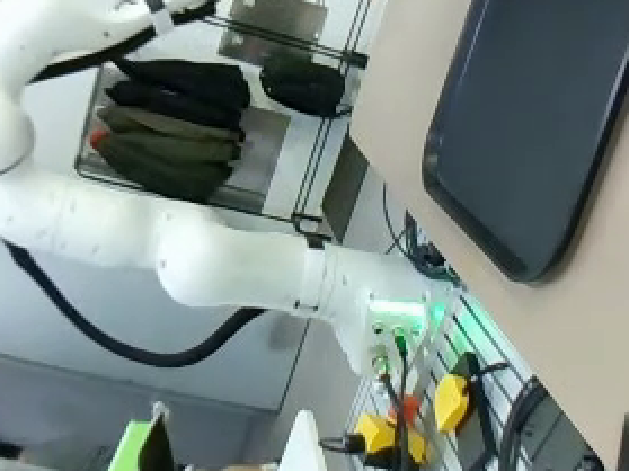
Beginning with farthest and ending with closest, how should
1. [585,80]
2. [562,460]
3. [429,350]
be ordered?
[429,350] → [562,460] → [585,80]

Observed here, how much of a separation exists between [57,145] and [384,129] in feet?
11.770

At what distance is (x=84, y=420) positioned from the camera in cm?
496.5

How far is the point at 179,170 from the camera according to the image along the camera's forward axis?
13.346 feet

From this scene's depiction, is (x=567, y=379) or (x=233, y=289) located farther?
(x=233, y=289)

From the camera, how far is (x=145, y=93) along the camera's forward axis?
394.5cm

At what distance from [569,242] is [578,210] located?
2.5cm

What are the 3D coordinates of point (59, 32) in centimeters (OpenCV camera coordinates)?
(-34.1, -26.6, 103.1)

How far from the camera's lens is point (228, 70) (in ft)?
13.466

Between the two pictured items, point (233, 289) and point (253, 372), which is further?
point (253, 372)

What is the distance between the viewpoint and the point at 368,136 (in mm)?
1149

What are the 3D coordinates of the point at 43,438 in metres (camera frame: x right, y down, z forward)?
(-1.745, 1.302, 4.969)

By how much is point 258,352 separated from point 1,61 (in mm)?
3786

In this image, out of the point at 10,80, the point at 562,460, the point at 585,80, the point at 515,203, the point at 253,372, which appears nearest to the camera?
the point at 585,80

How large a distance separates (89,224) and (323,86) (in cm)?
309.9

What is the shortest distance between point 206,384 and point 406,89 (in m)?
3.928

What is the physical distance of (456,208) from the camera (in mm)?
773

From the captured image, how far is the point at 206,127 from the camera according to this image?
406.3 centimetres

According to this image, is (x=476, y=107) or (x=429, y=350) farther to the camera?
(x=429, y=350)

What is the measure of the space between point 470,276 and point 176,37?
372.6cm

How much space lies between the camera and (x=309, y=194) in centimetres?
459.1

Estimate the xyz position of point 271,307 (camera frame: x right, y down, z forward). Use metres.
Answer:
(-0.059, 0.099, 1.123)

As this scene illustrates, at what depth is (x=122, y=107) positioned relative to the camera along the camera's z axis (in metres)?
4.000
